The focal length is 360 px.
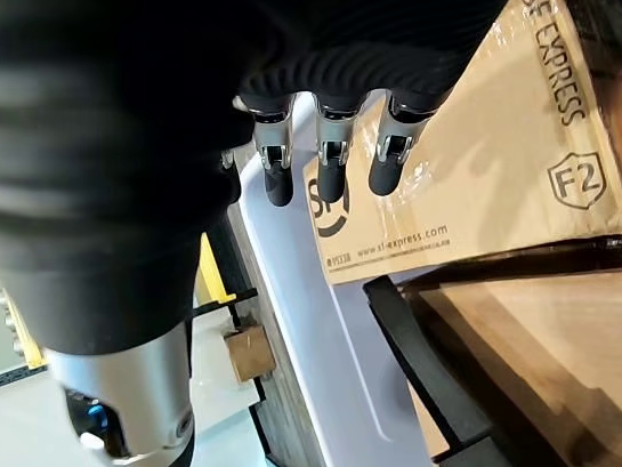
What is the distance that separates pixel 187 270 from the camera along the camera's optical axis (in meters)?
0.066

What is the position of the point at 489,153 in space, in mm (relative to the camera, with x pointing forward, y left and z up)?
(230, -112, 50)

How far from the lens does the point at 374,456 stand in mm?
458

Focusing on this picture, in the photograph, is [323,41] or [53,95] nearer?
[53,95]

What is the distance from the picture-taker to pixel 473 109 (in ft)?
0.766

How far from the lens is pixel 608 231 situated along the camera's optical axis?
0.627ft

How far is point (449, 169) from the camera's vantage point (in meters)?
0.256

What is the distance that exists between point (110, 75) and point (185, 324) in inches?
1.81

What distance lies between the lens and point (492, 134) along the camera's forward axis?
226 millimetres

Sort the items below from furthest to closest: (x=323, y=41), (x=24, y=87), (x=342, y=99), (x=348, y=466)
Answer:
(x=348, y=466), (x=342, y=99), (x=323, y=41), (x=24, y=87)

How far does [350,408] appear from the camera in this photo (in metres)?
0.456

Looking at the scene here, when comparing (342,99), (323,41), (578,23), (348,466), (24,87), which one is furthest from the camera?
(348,466)

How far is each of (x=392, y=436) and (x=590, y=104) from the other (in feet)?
1.434

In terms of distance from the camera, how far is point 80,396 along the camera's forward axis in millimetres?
67

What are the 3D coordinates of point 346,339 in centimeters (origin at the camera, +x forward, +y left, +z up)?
(46.0, -4.6, -13.7)

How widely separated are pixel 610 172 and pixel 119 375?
0.751 ft

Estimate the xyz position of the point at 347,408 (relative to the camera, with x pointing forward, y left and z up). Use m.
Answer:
(0.455, -0.047, -0.225)

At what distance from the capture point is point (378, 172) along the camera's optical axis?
6.49 inches

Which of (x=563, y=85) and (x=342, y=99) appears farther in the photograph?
(x=563, y=85)

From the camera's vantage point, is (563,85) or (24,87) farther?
(563,85)

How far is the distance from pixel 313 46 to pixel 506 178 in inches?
7.74

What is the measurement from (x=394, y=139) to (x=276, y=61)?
0.085 m
